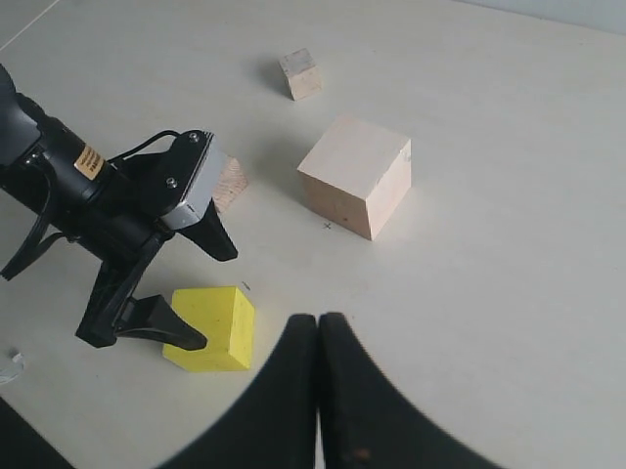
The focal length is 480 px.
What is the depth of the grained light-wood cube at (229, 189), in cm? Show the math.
Actual size ~ 6.1 cm
Edges: (221, 213), (239, 163)
Apparent size = sqrt((239 - 221)**2 + (213 - 163)**2) = 53 px
Distance = focal length * actual size / apparent size = 480 * 6.1 / 53 = 55.2 cm
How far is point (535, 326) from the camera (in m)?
0.426
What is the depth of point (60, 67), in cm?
75.2
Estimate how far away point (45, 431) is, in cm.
45.7
